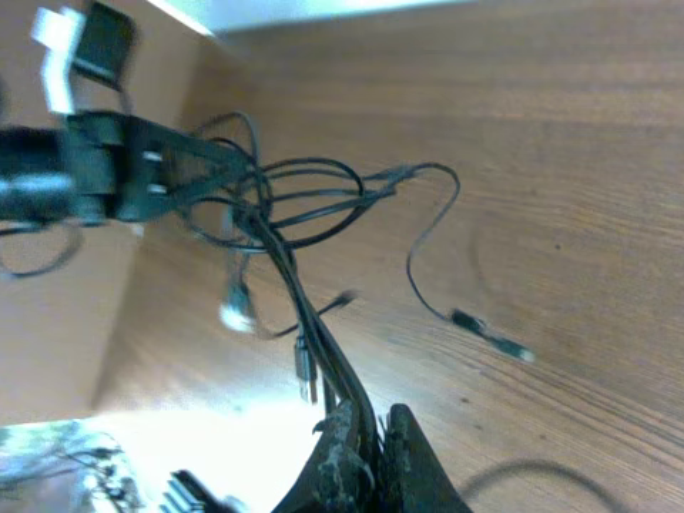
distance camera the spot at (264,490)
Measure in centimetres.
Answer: 61.7
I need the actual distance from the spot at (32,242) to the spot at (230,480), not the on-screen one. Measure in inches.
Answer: 21.8
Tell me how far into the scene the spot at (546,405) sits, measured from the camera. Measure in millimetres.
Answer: 405
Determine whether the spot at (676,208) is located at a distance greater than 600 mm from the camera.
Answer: no
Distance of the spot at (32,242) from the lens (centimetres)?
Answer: 86.3
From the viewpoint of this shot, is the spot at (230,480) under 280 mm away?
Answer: no
